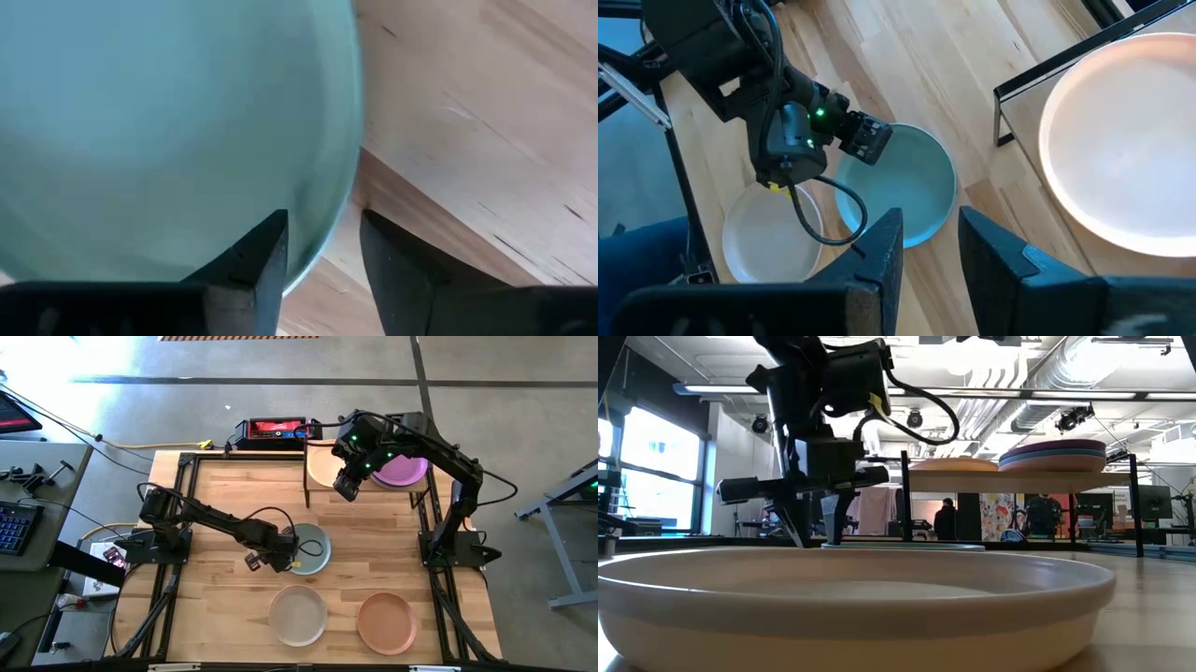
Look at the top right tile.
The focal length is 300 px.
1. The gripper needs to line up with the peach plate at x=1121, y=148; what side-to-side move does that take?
Close to 186 mm to the right.
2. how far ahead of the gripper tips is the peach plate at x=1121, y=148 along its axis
Estimated 164 mm.
